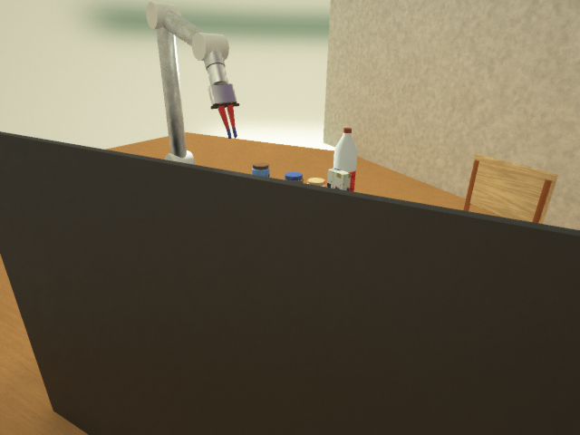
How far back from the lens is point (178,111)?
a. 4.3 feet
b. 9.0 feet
a.
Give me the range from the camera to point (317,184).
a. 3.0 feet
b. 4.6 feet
b.
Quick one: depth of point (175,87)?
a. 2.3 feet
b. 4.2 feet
b.
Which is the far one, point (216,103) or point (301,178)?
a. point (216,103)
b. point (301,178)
b.
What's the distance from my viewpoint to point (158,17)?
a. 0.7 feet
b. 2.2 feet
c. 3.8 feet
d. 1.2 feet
c.
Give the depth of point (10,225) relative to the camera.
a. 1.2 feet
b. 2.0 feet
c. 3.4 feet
c.
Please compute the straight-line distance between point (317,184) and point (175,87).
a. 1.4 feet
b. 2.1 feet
b.
